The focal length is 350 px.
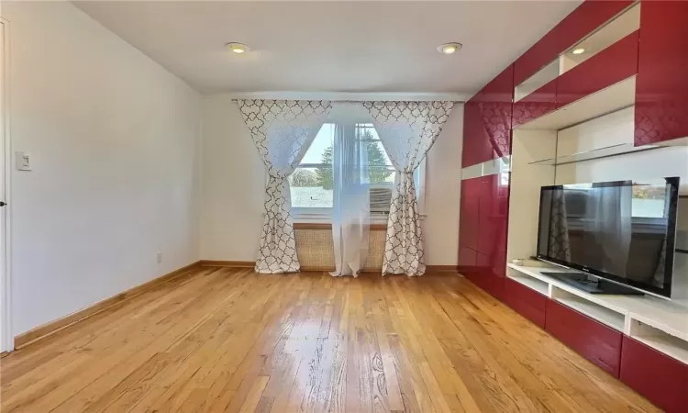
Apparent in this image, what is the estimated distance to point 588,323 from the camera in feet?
6.62

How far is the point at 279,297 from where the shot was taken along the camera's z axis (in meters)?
3.23

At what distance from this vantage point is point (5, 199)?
1.94 m

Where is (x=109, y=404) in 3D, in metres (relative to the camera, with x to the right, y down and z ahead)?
(-1.03, 0.87, 1.52)

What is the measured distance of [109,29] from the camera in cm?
271

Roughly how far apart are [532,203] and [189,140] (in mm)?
3817

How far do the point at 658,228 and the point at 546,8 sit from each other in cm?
151

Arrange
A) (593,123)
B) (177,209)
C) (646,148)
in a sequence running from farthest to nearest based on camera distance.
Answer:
(177,209) → (593,123) → (646,148)

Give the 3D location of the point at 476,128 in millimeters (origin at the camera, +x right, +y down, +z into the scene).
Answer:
(1513, -885, 3953)

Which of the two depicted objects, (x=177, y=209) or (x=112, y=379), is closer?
(x=112, y=379)

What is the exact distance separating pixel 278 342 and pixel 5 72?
7.27 ft

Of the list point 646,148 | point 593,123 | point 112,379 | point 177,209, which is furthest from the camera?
point 177,209

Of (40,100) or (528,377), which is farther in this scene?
(40,100)

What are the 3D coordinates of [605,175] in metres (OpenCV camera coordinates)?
(1.91, -0.22, 2.52)

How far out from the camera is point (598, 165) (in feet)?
8.56

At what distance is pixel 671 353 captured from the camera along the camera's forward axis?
153 cm

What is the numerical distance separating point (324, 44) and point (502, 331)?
8.55 feet

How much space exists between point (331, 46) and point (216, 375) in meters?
2.54

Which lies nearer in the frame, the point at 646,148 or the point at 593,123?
the point at 646,148

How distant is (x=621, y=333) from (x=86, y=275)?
3.44 metres

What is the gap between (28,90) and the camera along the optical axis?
2084mm

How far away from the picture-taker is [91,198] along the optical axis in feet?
8.51

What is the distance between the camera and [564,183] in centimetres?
295
